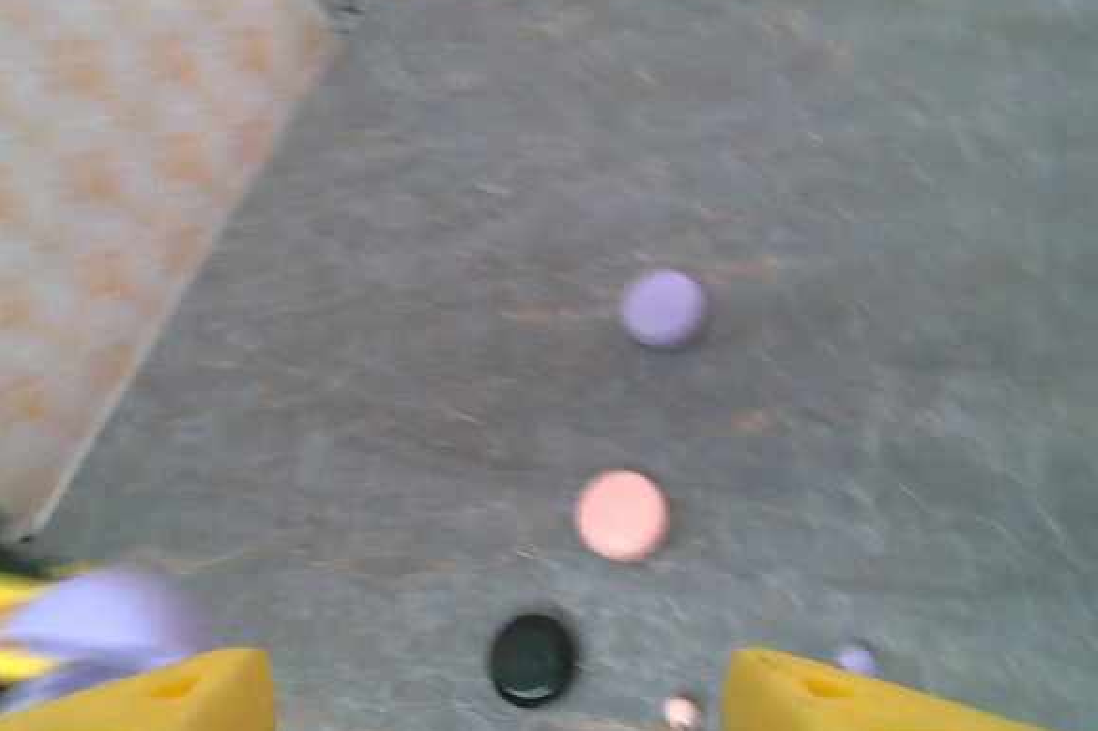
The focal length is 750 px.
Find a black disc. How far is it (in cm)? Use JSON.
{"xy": [531, 653], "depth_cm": 39.6}
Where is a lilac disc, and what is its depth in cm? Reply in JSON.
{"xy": [663, 312], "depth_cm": 44.4}
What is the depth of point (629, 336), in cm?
46.9
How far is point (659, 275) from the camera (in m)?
0.454
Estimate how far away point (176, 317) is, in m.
0.702
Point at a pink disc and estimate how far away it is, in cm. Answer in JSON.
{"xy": [621, 506], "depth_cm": 40.5}
